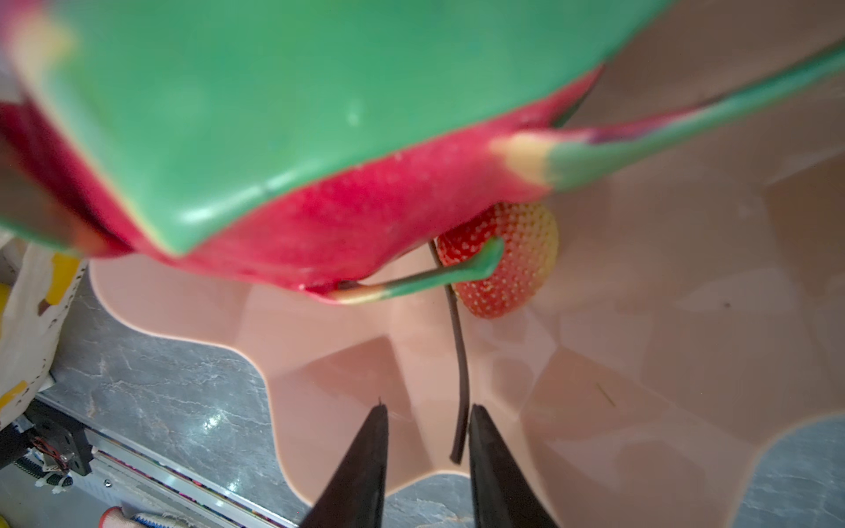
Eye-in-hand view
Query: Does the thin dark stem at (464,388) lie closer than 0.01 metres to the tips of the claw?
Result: No.
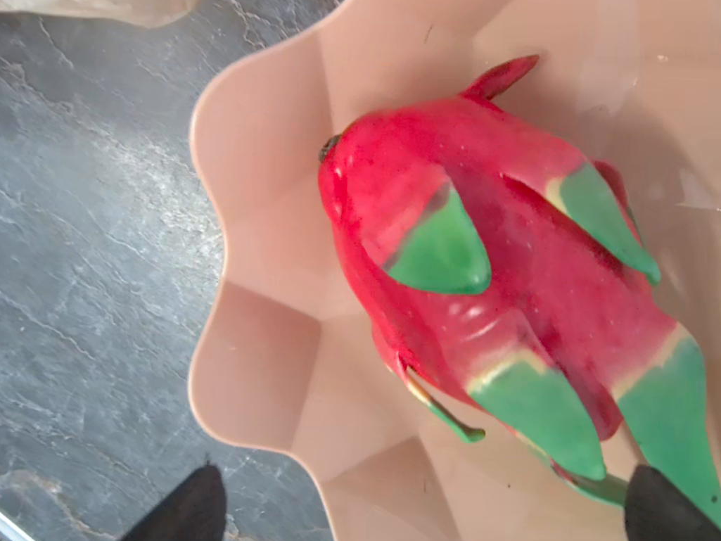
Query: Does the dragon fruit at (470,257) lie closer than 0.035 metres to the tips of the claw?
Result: No.
